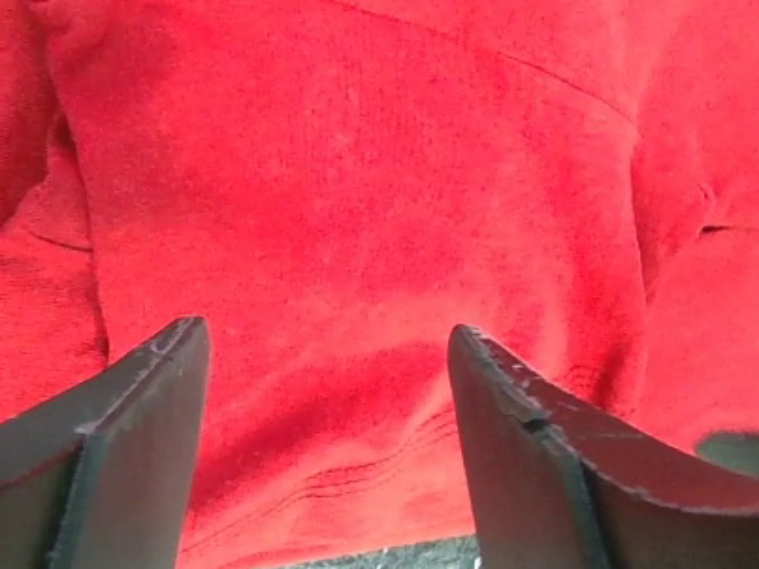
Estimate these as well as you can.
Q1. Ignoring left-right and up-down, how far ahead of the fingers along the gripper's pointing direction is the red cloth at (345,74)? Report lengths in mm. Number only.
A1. 76

